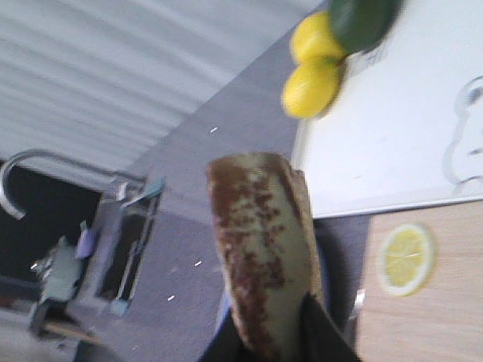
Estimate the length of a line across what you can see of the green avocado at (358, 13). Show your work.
Physical size: about 7.1 cm
Opposite edges: (329, 13), (394, 13)
Size in the image = 394 - 329 = 65 px
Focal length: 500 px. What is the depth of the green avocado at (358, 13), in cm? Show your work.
Distance = focal length * physical size / size in the image = 500 * 7.1 / 65 = 54.6 cm
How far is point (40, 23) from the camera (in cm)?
97.5
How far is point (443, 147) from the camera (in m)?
0.411
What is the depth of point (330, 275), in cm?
49.5
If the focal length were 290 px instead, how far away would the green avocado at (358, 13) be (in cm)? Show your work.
Distance = focal length * physical size / size in the image = 290 * 7.1 / 65 = 31.7 cm
